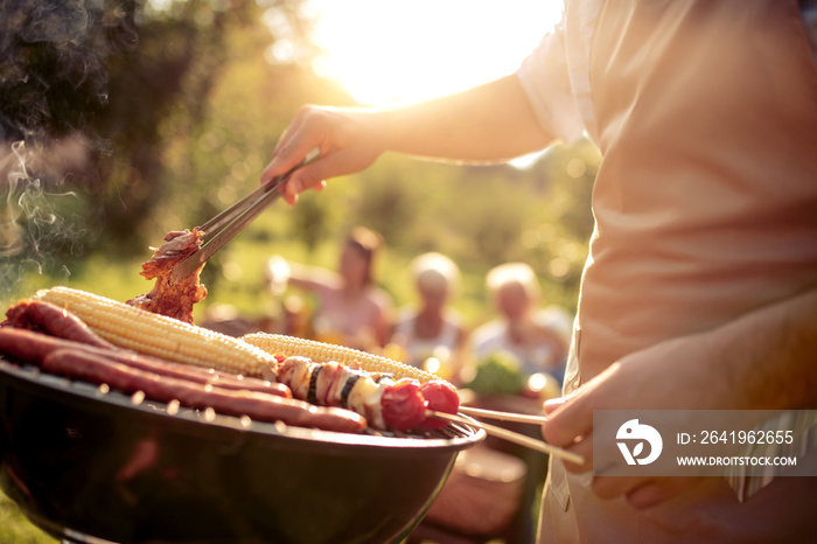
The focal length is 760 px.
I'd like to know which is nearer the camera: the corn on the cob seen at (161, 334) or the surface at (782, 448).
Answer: the surface at (782, 448)
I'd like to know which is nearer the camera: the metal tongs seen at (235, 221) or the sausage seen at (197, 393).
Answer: the sausage
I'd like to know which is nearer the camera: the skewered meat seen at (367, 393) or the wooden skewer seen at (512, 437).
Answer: the wooden skewer
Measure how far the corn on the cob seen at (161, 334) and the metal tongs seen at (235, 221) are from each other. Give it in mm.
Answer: roughly 128 millimeters
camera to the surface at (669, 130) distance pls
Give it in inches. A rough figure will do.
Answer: roughly 23 inches
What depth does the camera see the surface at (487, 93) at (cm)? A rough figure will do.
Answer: roughly 81 centimeters
